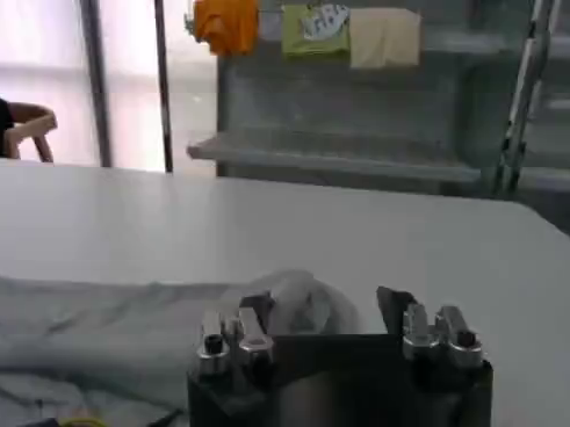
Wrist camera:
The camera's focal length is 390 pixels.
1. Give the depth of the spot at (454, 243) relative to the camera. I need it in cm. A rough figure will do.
45
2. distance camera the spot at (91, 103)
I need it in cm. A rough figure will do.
193
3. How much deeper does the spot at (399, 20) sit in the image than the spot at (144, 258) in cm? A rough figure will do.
63
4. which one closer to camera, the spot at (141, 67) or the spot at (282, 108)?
spot at (282, 108)
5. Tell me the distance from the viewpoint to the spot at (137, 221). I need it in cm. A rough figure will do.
49
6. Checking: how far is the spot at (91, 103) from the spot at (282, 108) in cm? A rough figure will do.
101
